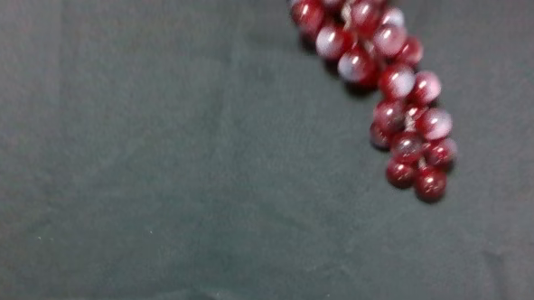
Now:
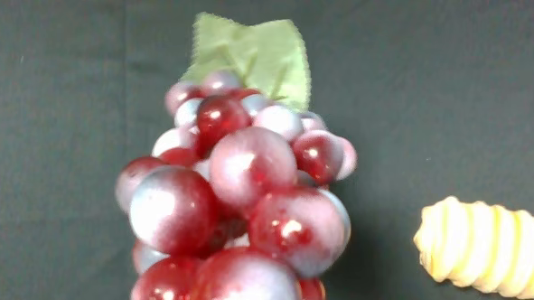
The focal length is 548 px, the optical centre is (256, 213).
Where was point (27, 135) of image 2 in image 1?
out of view
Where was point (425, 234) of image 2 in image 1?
out of view
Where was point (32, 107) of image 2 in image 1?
out of view
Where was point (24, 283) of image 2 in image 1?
[99, 115]
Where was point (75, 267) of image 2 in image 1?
[160, 109]
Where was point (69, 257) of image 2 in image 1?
[155, 96]
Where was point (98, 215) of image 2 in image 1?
[197, 54]
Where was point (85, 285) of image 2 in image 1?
[168, 132]
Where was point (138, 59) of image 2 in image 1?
out of view
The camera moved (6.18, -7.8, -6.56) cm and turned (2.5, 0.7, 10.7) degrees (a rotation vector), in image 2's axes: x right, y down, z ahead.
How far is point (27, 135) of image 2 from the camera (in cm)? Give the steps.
Match in image 1: out of view, so can't triangulate
Estimated depth ≈ 41.8 cm
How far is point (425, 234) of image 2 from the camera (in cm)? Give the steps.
Match in image 1: out of view, so can't triangulate
Estimated depth ≈ 40.6 cm
